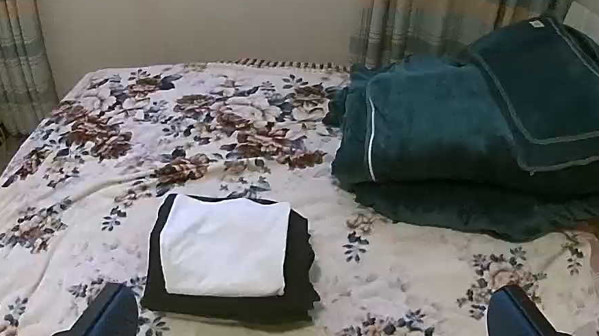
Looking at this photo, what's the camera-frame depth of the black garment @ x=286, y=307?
That's 716 mm.
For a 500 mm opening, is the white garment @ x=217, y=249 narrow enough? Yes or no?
Yes
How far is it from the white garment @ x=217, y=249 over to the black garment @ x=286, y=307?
The distance is about 155 mm.
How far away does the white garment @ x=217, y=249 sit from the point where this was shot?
About 731 mm from the camera.
